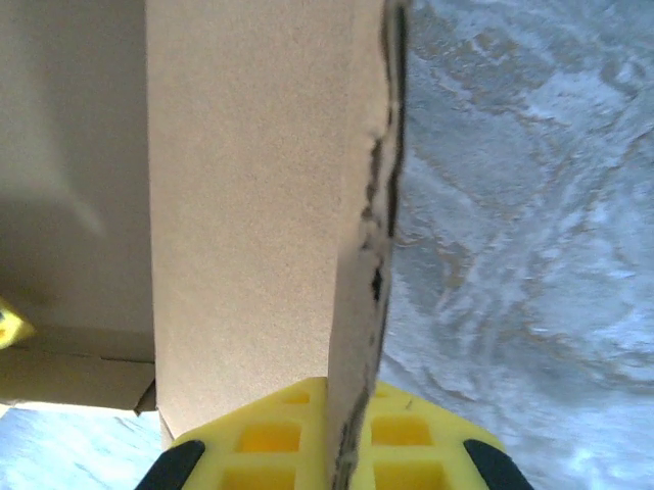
Seen from the camera, point (176, 451) lies at a depth of 6.2 centimetres.
Measured from the camera, point (146, 436) is 30.2 centimetres away.
Looking through the camera, point (592, 409) is about 25.6 centimetres away.
The camera sees point (64, 290) at a depth of 24.0 centimetres.
The distance between the camera and point (528, 193) comes out to 24.5 centimetres.
Going straight from point (528, 193) to point (592, 409) covers 14.7 centimetres.
Looking through the camera, point (523, 77) is about 23.8 centimetres away.
